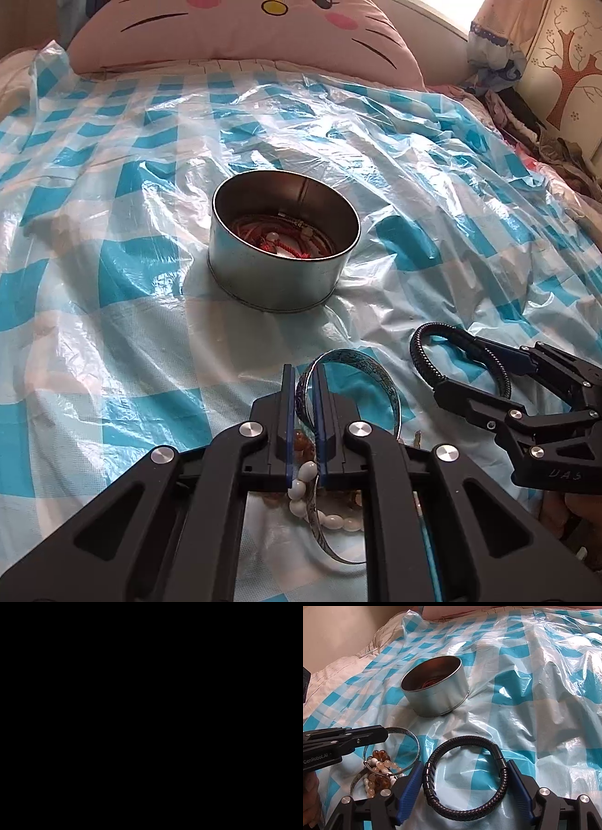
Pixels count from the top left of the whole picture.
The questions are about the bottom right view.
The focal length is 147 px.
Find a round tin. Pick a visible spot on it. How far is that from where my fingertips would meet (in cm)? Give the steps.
Where the fingertips would meet: at (466, 767), depth: about 12.9 cm
Round tin: at (438, 700), depth: about 18.7 cm
Ahead = object depth - fingertip depth = 18.7 - 12.9 = 5.8 cm
Right of the fingertips: about -3.6 cm
Down from the fingertips: about -7.1 cm
Total distance = sqrt(ahead^2 + right^2 + down^2) = sqrt(5.8^2 + (-3.6)^2 + (-7.1)^2) = 9.8 cm
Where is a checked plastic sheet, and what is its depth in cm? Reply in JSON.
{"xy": [559, 710], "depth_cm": 13.0}
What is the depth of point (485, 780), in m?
0.11
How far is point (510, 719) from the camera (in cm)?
15.8
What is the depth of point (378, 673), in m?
0.39
